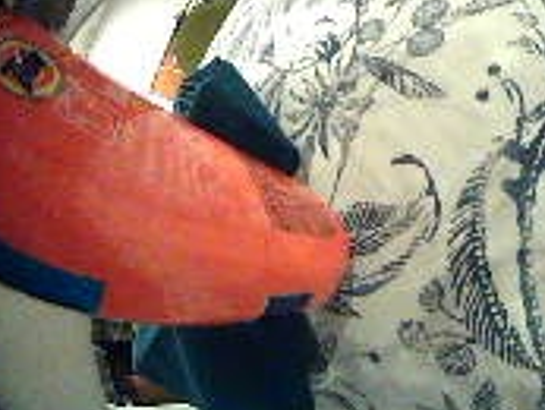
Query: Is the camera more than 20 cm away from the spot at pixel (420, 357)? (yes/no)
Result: no
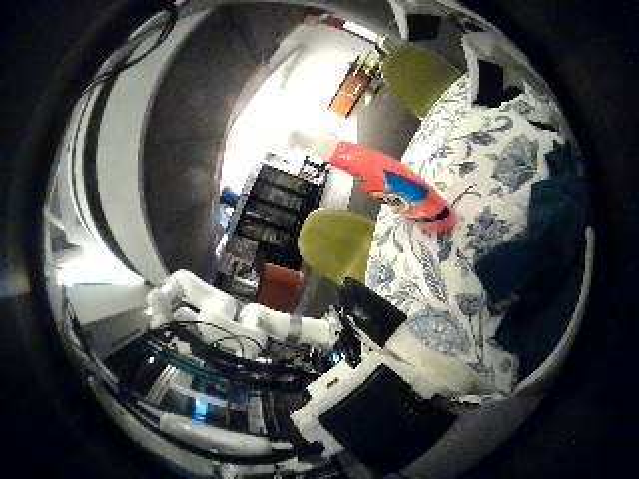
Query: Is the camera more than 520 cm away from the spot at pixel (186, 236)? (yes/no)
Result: no
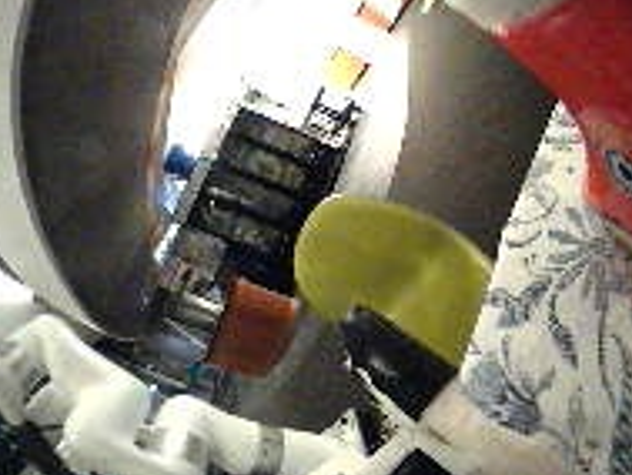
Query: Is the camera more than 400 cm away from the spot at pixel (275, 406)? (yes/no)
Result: no
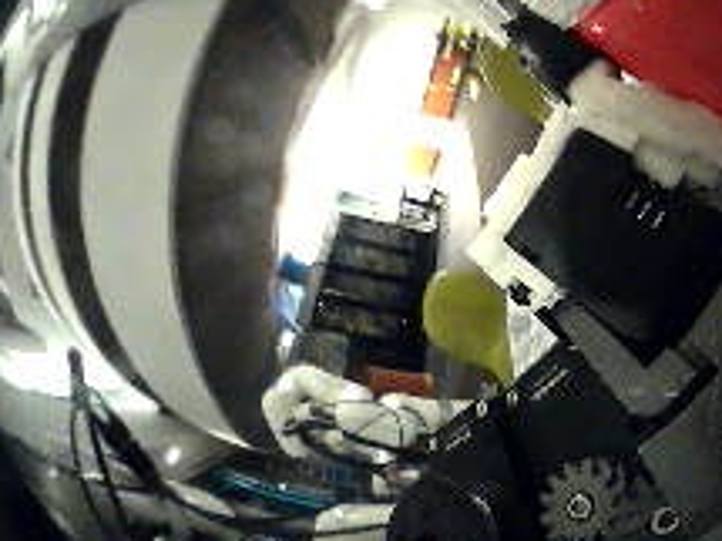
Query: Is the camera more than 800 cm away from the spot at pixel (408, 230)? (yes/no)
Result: no
